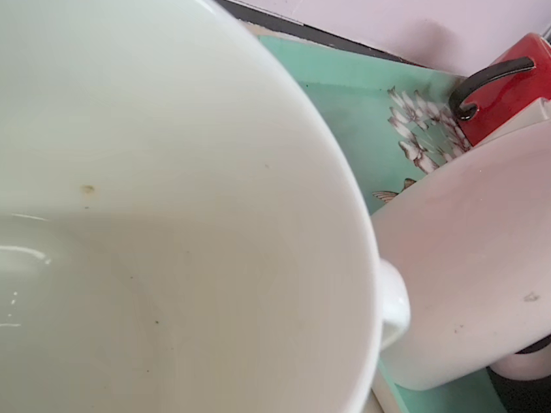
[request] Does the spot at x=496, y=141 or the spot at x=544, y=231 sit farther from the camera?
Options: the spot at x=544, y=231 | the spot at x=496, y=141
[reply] the spot at x=496, y=141
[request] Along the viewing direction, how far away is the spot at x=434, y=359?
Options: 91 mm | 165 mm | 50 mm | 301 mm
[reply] 165 mm
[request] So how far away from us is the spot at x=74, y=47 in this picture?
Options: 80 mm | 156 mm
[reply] 80 mm
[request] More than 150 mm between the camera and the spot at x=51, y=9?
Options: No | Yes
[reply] No
